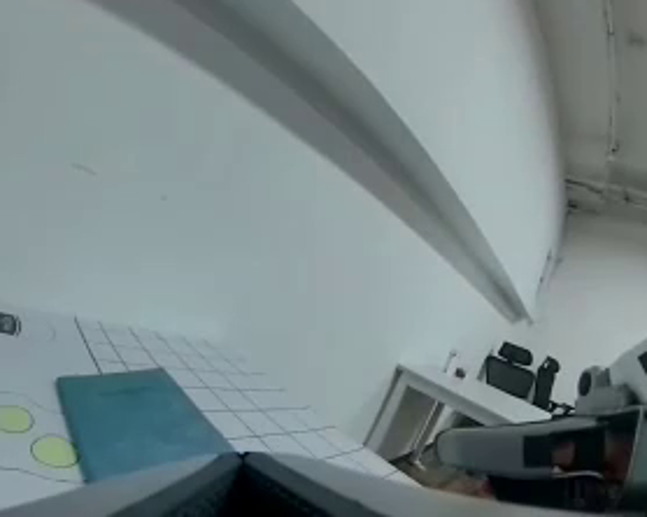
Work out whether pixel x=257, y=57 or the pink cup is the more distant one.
The camera can't see the pink cup from here.
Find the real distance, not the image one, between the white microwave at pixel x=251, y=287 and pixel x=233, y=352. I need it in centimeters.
I can't tell, because I don't see any white microwave.
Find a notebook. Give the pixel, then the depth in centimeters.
x=129, y=418, 31.9 cm
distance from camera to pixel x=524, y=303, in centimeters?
Pixel x=524, y=303 sits about 322.2 cm away.
